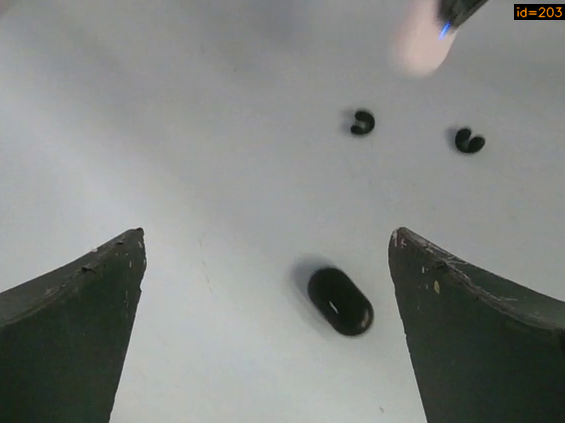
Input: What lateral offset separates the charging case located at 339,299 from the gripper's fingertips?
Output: 2.4 inches right
